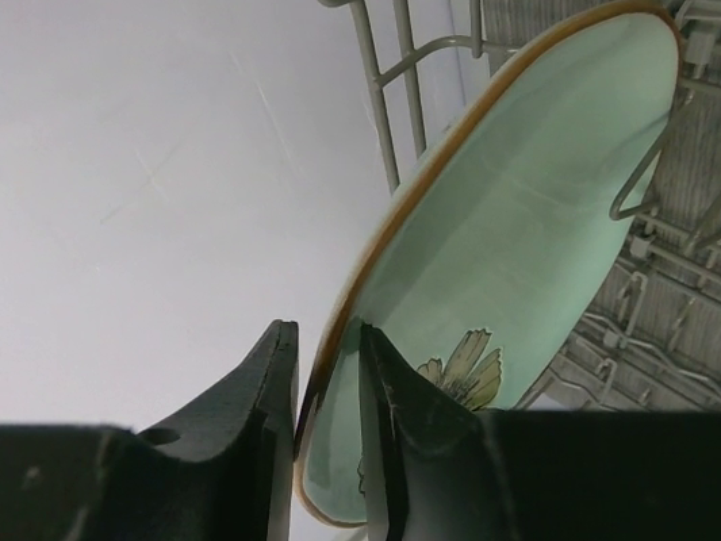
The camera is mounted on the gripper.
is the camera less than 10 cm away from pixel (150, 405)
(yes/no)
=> no
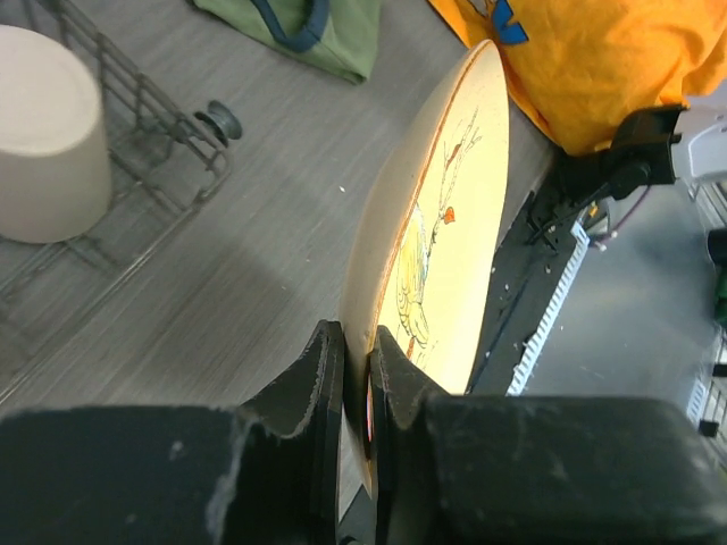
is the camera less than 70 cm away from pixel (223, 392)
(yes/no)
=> yes
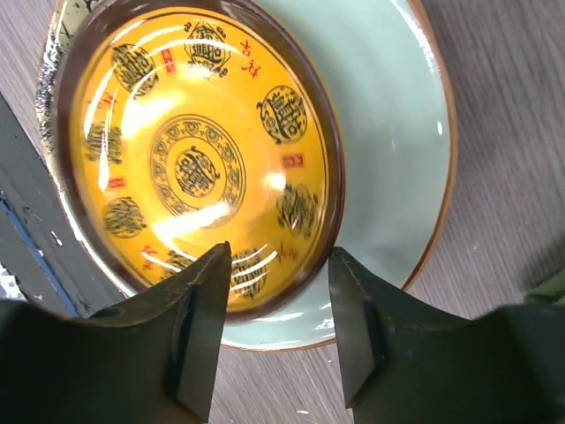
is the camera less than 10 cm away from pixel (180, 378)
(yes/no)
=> yes
